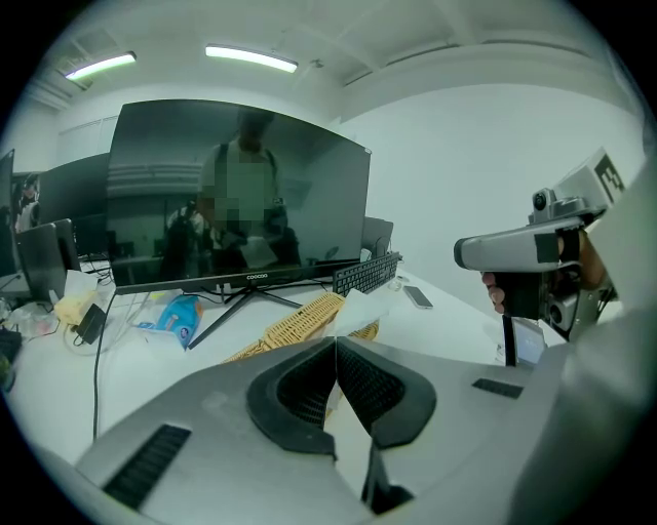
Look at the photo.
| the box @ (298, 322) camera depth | 23.4 cm |
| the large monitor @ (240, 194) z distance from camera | 25.3 cm |
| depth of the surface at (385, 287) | 60.4 cm |
